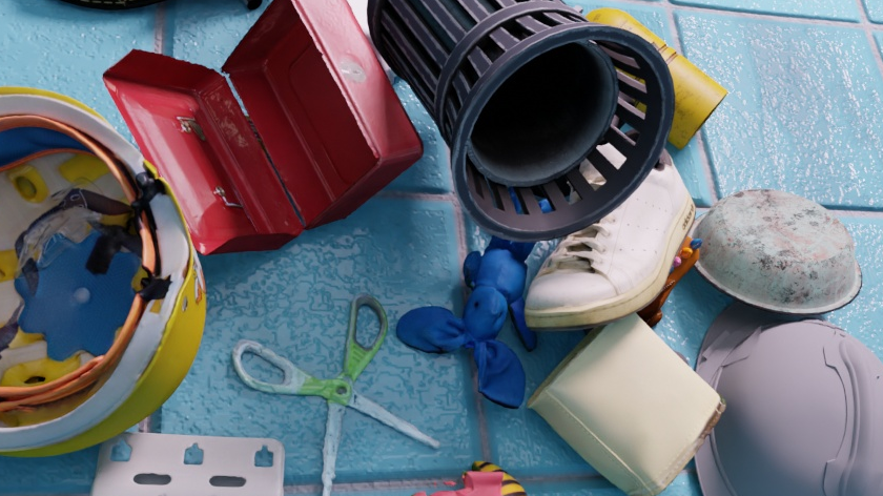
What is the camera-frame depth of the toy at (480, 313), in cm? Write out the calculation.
Edge pixels: (493, 235), (493, 402)
Real size across the view ≈ 13.3 cm
Size in pixels = 402 − 235 = 167 px
Focal length ≈ 960 px
Depth = focal length × real size / size in pixels = 960 × 13.3 / 167 = 76.5 cm
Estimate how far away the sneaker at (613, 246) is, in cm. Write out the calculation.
Edge pixels: (532, 329), (687, 190)
Real size across the view ≈ 16.4 cm
Size in pixels = √((687 − 532)² + (329 − 190)²) = 208 px
Depth = focal length × real size / size in pixels = 960 × 16.4 / 208 = 75.7 cm
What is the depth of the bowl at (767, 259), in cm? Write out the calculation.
Edge pixels: (695, 264), (859, 265)
Real size across the view ≈ 14.3 cm
Size in pixels = √((859 − 695)² + (265 − 264)²) = 164 px
Depth = focal length × real size / size in pixels = 960 × 14.3 / 164 = 83.7 cm
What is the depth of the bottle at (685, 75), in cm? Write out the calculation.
Edge pixels: (585, 14), (711, 114)
Real size across the view ≈ 15.3 cm
Size in pixels = √((711 − 585)² + (114 − 14)²) = 161 px
Depth = focal length × real size / size in pixels = 960 × 15.3 / 161 = 91.2 cm
